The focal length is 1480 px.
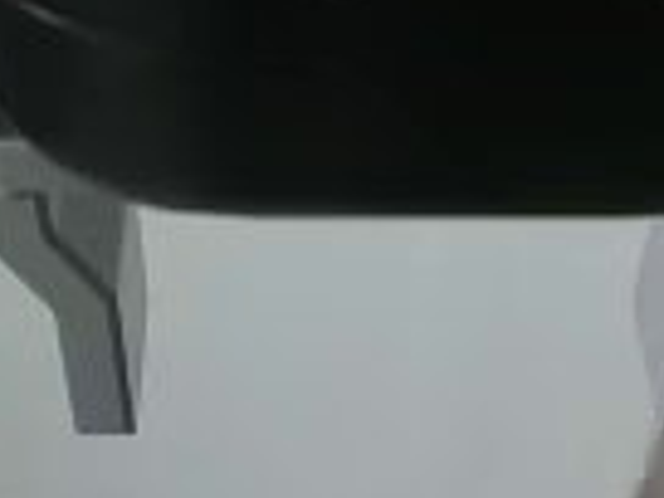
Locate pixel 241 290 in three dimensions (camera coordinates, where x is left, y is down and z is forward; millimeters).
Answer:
(88, 41, 1445)

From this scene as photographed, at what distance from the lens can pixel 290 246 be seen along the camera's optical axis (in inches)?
55.31

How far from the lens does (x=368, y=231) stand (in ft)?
4.49

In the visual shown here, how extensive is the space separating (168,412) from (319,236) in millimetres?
283

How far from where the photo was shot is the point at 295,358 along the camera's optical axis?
1.45 meters

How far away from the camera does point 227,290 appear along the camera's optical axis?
1452mm

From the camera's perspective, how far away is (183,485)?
5.134 ft

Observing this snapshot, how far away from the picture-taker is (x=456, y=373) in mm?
1388

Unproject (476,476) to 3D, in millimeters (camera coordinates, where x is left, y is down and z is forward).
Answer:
(-139, 219, 1423)

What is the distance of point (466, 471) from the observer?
142.4cm

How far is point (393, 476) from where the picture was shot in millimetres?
1459

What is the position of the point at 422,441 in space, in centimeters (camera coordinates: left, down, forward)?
(-8.8, 18.7, 142.9)

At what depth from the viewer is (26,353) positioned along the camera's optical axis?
158.1cm
